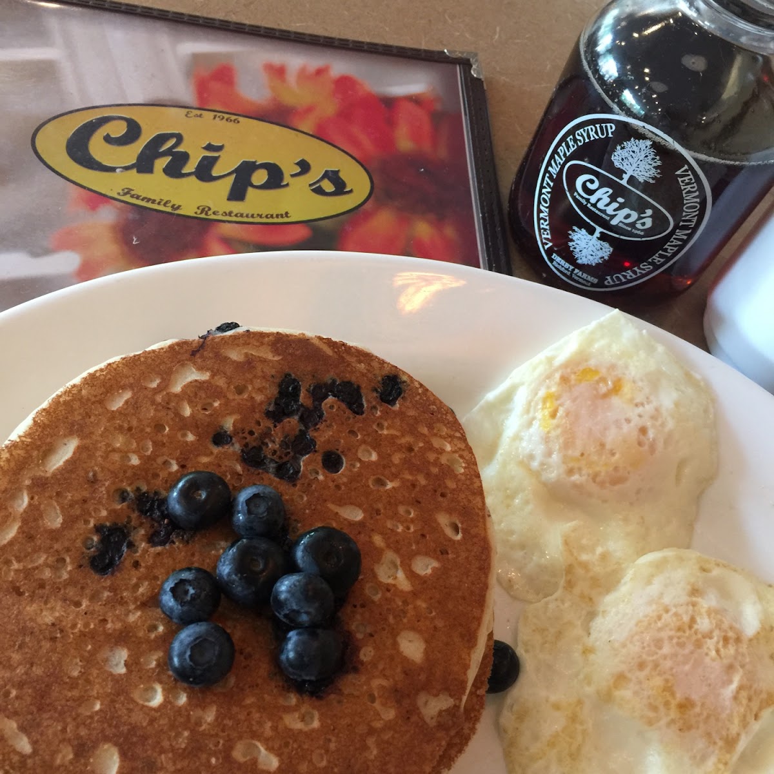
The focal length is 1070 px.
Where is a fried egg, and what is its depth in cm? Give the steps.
Pixel: (593, 453)
Endpoints: (498, 573), (672, 355)
Apparent size = √((672 − 498)² + (573 − 355)²) = 279 px
Real size ≈ 7.8 cm
Depth = focal length × real size ÷ apparent size = 1070 × 7.8 ÷ 279 = 29.9 cm
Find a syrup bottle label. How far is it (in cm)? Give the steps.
Pixel: (616, 202)
Endpoints: (551, 266), (676, 144)
Apparent size = √((676 − 551)² + (266 − 144)²) = 175 px
Real size ≈ 5.0 cm
Depth = focal length × real size ÷ apparent size = 1070 × 5.0 ÷ 175 = 30.6 cm
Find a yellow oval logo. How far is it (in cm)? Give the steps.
Pixel: (204, 162)
Endpoints: (34, 139), (371, 188)
Apparent size = √((371 − 34)² + (188 − 139)²) = 341 px
Real size ≈ 11.7 cm
Depth = focal length × real size ÷ apparent size = 1070 × 11.7 ÷ 341 = 36.7 cm
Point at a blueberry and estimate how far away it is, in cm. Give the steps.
Pixel: (251, 570)
Endpoints: (227, 596), (275, 542)
Apparent size = √((275 − 227)² + (596 − 542)²) = 72 px
Real size ≈ 1.6 cm
Depth = focal length × real size ÷ apparent size = 1070 × 1.6 ÷ 72 = 23.8 cm
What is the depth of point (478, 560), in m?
0.266
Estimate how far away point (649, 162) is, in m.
0.294
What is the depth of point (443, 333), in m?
0.320
